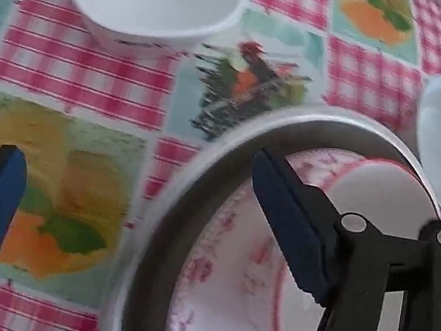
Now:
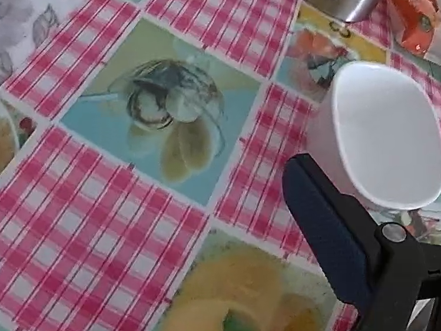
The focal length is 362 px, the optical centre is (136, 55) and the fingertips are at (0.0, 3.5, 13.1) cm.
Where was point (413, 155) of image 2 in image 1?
out of view
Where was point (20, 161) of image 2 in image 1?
out of view
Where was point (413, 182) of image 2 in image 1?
[201, 9]
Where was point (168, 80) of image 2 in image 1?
out of view
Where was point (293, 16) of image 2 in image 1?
out of view
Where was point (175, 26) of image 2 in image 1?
out of view
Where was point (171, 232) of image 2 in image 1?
out of view
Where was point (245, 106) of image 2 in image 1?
out of view
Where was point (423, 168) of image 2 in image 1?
out of view
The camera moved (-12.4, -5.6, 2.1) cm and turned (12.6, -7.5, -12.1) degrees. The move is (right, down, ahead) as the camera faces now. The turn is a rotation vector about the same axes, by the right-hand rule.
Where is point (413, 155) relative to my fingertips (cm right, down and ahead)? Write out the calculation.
Match in image 1: out of view, so can't triangulate
Depth by eye: about 20.9 cm
Right of the camera: about 21.1 cm
Down from the camera: about 7.6 cm
From the fingertips = (right, down, depth) - fingertips = (21.1, 7.6, 20.9) - (0.0, 3.5, 13.1) = (21.1, 4.1, 7.8) cm
Would the fingertips close on that exact spot? no
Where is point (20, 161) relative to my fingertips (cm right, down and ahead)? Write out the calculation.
Match in image 1: out of view, so can't triangulate
Depth by eye: about 21.8 cm
Right of the camera: about -7.5 cm
Down from the camera: about 6.8 cm
From the fingertips = (right, down, depth) - fingertips = (-7.5, 6.8, 21.8) - (0.0, 3.5, 13.1) = (-7.5, 3.3, 8.7) cm
Would the fingertips close on that exact spot? no
